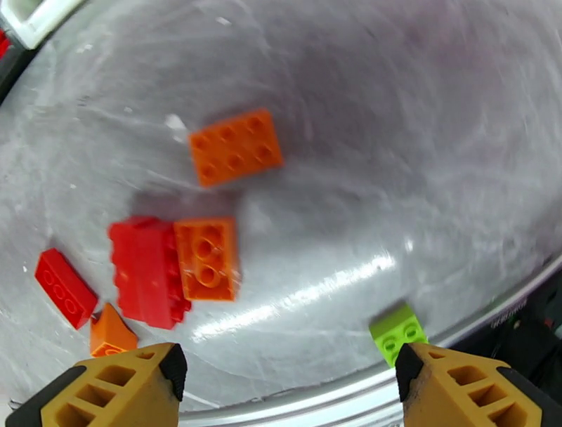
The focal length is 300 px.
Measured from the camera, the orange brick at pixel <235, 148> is 15.4 centimeters away.
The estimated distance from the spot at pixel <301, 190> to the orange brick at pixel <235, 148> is 4.7 centimeters.
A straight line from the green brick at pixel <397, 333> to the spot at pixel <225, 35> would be 22.2 centimeters long.
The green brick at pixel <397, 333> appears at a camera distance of 16.9 centimeters.
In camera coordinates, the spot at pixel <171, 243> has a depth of 15.6 centimeters.
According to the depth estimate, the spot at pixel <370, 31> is 15.7 centimeters from the camera.
